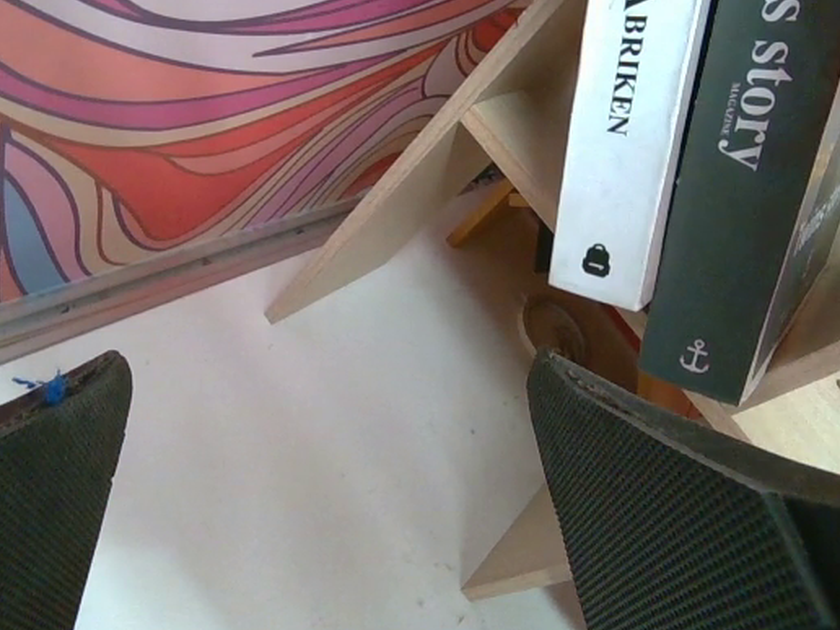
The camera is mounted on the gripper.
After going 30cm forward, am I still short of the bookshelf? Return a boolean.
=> False
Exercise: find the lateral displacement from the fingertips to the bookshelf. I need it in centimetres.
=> 8.9cm right.
